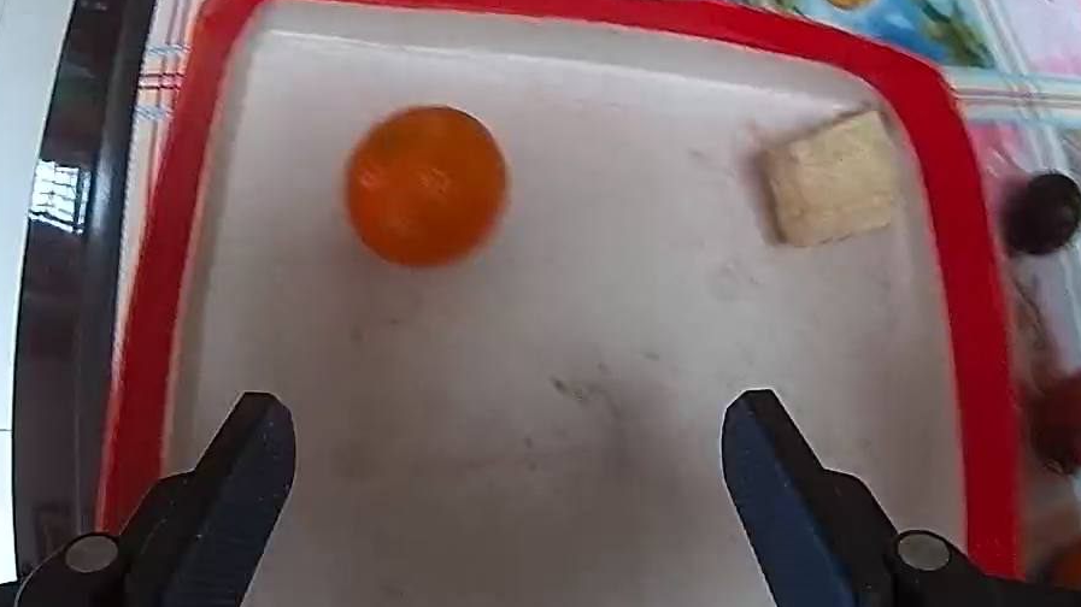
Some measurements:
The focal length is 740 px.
the orange range from camera = 15 cm.
the beige fruit chunk camera depth = 17 cm.
the orange est. width = 3 cm.
